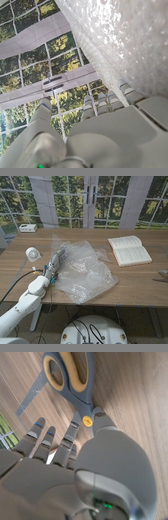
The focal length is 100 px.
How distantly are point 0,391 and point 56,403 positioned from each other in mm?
293

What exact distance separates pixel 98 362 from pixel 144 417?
0.08 meters

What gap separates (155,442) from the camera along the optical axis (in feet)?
0.47

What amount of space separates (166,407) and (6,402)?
0.46 meters

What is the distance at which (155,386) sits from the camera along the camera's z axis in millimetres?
112

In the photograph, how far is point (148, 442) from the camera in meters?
0.15

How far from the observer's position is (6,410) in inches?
16.18

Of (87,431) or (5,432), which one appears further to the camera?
(5,432)

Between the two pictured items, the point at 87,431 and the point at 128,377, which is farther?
the point at 87,431

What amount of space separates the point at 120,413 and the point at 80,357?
81 millimetres

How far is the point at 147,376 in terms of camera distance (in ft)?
0.36

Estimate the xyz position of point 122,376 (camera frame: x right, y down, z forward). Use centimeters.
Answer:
(4.1, -6.0, 12.2)

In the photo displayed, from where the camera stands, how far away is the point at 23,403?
289mm

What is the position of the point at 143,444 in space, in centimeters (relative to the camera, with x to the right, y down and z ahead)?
(7.9, 1.1, 15.1)

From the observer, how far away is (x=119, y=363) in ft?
0.38

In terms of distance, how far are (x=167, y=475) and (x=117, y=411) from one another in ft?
0.35

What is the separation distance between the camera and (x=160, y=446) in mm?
141

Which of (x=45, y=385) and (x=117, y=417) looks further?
(x=45, y=385)

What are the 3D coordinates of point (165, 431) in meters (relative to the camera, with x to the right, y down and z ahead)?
(0.090, -0.005, 0.129)

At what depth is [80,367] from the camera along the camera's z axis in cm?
13.4

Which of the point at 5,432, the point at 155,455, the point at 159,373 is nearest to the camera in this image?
the point at 159,373

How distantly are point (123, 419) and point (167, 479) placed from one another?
10.2 cm

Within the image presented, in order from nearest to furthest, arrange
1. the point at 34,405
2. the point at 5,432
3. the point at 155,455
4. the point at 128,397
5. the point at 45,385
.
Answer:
the point at 128,397
the point at 155,455
the point at 45,385
the point at 34,405
the point at 5,432
